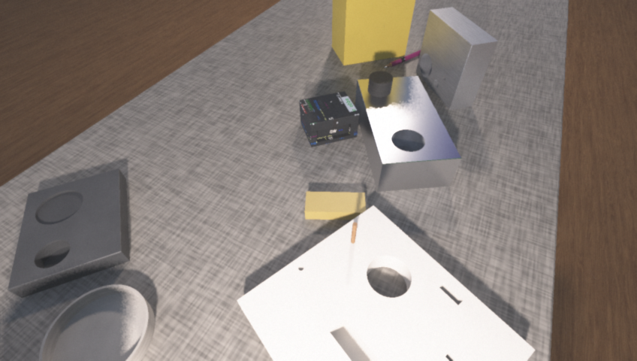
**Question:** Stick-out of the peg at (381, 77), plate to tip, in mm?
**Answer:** 19 mm

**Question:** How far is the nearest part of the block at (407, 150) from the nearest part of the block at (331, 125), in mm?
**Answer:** 7 mm

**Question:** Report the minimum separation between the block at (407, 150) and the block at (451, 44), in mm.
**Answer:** 44 mm

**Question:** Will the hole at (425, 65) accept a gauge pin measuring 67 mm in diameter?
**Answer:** Nope

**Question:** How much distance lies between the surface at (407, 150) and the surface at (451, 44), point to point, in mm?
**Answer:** 165 mm

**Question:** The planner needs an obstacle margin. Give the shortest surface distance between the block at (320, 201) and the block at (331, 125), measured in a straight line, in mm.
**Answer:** 83 mm

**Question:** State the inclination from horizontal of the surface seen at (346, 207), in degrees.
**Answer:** 0°

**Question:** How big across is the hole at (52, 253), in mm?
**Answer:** 29 mm

